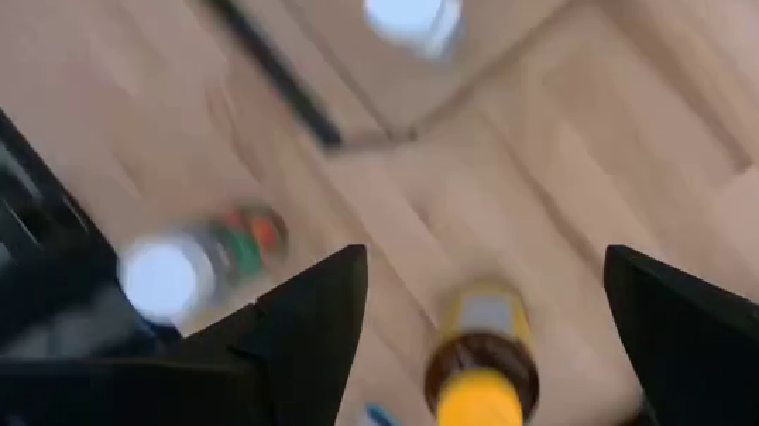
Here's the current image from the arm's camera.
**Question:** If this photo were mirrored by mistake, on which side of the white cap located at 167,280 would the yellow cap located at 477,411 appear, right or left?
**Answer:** left

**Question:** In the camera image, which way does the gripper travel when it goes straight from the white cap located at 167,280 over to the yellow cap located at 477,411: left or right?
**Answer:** right

